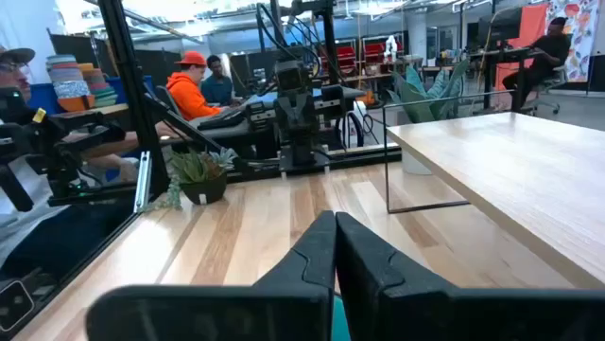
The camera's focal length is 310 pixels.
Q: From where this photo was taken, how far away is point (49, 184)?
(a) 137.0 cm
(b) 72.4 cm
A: (b)
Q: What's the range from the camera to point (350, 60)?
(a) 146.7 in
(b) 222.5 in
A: (a)
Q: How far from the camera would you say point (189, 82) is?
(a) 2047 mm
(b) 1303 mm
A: (a)
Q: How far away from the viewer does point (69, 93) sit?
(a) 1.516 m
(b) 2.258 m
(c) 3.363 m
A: (a)
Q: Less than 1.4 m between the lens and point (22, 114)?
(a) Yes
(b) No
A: (a)
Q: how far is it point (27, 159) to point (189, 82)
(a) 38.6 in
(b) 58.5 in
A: (b)
